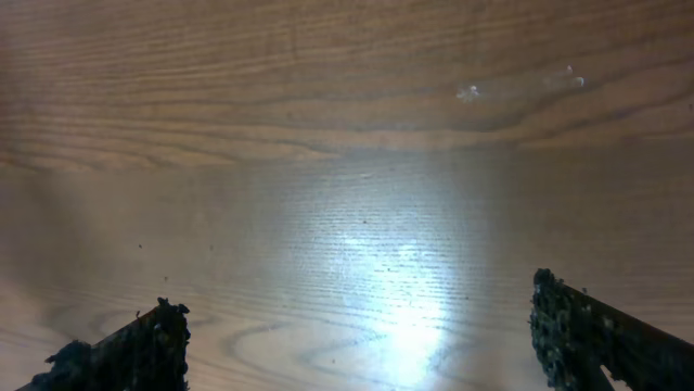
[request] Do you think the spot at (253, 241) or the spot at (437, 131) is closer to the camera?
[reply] The spot at (437, 131) is closer.
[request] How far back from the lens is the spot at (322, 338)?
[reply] Depth: 14.7 in.
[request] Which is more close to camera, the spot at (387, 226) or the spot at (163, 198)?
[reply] The spot at (387, 226) is closest.
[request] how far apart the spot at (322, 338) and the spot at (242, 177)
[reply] Around 7.4 in.
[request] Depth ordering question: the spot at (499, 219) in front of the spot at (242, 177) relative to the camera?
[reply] Yes.
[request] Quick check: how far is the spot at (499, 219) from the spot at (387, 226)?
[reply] Somewhere around 3.6 in.
